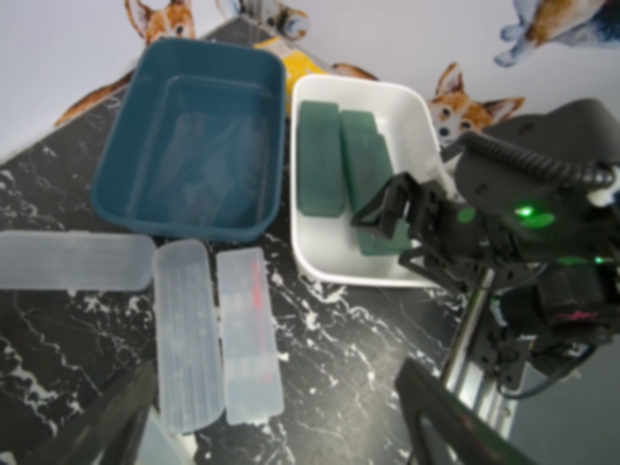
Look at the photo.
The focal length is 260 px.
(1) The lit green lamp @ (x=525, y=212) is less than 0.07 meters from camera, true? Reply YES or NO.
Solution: NO
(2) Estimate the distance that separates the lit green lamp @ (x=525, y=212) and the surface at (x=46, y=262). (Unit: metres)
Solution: 0.491
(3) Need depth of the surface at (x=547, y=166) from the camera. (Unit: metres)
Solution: 0.147
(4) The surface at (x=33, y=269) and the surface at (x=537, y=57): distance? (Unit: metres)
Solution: 0.809
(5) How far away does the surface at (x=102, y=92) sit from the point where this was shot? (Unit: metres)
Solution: 0.452
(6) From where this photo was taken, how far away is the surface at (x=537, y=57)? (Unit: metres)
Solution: 0.467
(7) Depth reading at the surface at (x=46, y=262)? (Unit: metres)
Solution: 0.305
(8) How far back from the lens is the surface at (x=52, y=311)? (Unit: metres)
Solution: 0.302
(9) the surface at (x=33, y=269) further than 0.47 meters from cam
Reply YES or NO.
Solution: NO
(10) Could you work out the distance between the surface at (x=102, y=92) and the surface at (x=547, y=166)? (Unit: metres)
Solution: 0.644
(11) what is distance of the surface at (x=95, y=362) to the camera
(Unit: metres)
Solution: 0.294
